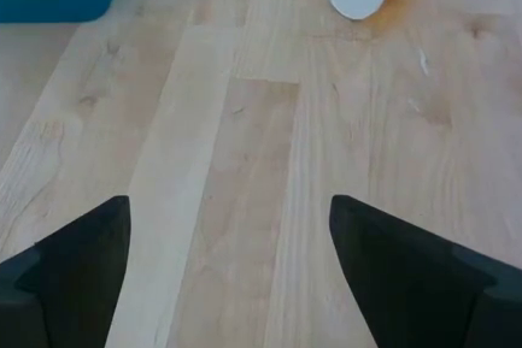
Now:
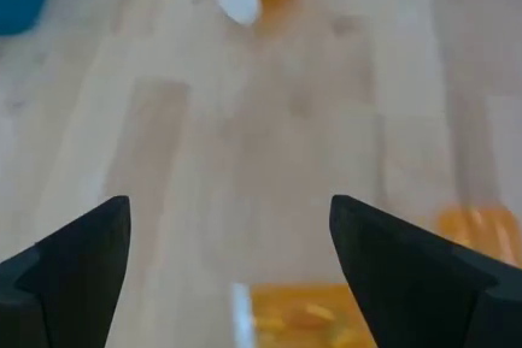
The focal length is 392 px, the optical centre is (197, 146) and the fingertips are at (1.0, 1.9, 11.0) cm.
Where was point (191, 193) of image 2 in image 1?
[313, 212]
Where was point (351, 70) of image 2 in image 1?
[497, 76]
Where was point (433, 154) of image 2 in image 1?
out of view
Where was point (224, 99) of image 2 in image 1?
[342, 103]
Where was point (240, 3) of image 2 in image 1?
out of view
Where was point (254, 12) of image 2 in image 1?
[377, 4]
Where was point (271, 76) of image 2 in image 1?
[397, 79]
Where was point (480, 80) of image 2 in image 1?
out of view
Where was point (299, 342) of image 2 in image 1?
out of view
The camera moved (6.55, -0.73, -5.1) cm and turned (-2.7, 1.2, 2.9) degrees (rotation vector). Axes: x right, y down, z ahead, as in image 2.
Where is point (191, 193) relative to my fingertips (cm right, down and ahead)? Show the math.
In image 1: (313, 212)
Lens distortion: small
Without the rotation = (313, 212) rotated by (2.7, -1.2, -2.9) degrees = (306, 187)
Parallax in x = 306 - 191 = 115 px
Pixels from centre = 306 - 197 = 109 px
Depth = (focal length * move right - pixels from centre * move ahead) / parallax = (392 * 6.55 - 109 * (-5.1)) / 115 = (2567.6 - (-555.9)) / 115 = 3123.5 / 115 = 27.2 cm
Right of the camera = (x - centre x) * depth / focal length = (191 - 197) * 27.2 / 392 = -0.4 cm
Down from the camera = (y - centre y) * depth / focal length = (193 - 146) * 27.2 / 392 = 3.3 cm
Offset = (right, down, depth) - fingertips = (-0.4, 3.3, 27.2) - (1.0, 1.9, 11.0) = (-1.4, 1.4, 16.2) cm
Between the fingers? no
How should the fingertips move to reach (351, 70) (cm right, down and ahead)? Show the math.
In image 1: (497, 76)
Lens distortion: small
Without the rotation = (497, 76) rotated by (2.7, -1.2, -2.9) degrees = (483, 43)
Parallax in x = 483 - 351 = 132 px
Pixels from centre = 483 - 197 = 286 px
Depth = (focal length * move right - pixels from centre * move ahead) / parallax = (392 * 6.55 - 286 * (-5.1)) / 132 = (2567.6 - (-1458.6)) / 132 = 4026.2 / 132 = 30.5 cm
Right of the camera = (x - centre x) * depth / focal length = (351 - 197) * 30.5 / 392 = 12.0 cm
Down from the camera = (y - centre y) * depth / focal length = (70 - 146) * 30.5 / 392 = -5.9 cm
Offset = (right, down, depth) - fingertips = (12.0, -5.9, 30.5) - (1.0, 1.9, 11.0) = (11.0, -7.8, 19.5) cm
Between the fingers? no
